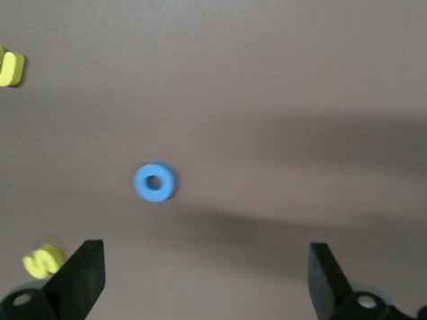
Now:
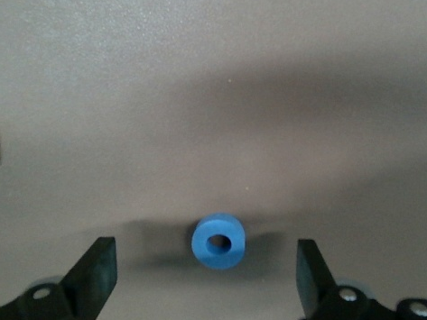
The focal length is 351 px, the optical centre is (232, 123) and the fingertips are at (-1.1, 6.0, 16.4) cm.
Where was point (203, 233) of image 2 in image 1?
[144, 172]
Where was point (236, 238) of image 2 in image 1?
[167, 182]
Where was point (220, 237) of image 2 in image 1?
[155, 178]
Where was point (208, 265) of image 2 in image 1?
[141, 195]
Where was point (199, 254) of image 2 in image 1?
[137, 185]
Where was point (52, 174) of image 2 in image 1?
[56, 101]
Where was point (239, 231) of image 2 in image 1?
[171, 178]
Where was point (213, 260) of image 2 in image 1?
[145, 192]
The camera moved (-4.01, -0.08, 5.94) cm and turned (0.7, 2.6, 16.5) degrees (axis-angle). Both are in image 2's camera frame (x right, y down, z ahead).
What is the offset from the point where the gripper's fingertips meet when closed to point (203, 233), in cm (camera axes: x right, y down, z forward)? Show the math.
In image 1: (144, 172)
Lens distortion: small
Without the rotation = (144, 172) rotated by (-0.7, -2.6, -16.5) degrees = (145, 203)
Shift in x = 145 - 203 = -58 px
Pixels from centre = 145 - 232 = -87 px
Depth = (focal length * move right - pixels from centre * move ahead) / shift = (351 * (-4.01) - (-87) * 5.94) / (-58) = (-1407.51 - (-516.78)) / (-58) = -890.73 / (-58) = 15.4 cm
Right of the camera = (x - centre x) * depth / focal length = (203 - 232) * 15.4 / 351 = -1.3 cm
Down from the camera = (y - centre y) * depth / focal length = (233 - 123) * 15.4 / 351 = 4.8 cm
Offset = (right, down, depth) - fingertips = (-1.3, 4.8, 15.4) - (-1.1, 6.0, 16.4) = (-0.2, -1.2, -1.0) cm
Between the fingers? maybe
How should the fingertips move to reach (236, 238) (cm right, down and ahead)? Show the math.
In image 1: (167, 182)
Lens distortion: small
Without the rotation = (167, 182) rotated by (-0.7, -2.6, -16.5) degrees = (171, 205)
Shift in x = 171 - 236 = -65 px
Pixels from centre = 171 - 232 = -61 px
Depth = (focal length * move right - pixels from centre * move ahead) / shift = (351 * (-4.01) - (-61) * 5.94) / (-65) = (-1407.51 - (-362.34)) / (-65) = -1045.17 / (-65) = 16.1 cm
Right of the camera = (x - centre x) * depth / focal length = (236 - 232) * 16.1 / 351 = 0.2 cm
Down from the camera = (y - centre y) * depth / focal length = (238 - 123) * 16.1 / 351 = 5.3 cm
Offset = (right, down, depth) - fingertips = (0.2, 5.3, 16.1) - (-1.1, 6.0, 16.4) = (1.3, -0.7, -0.3) cm
Between the fingers? yes
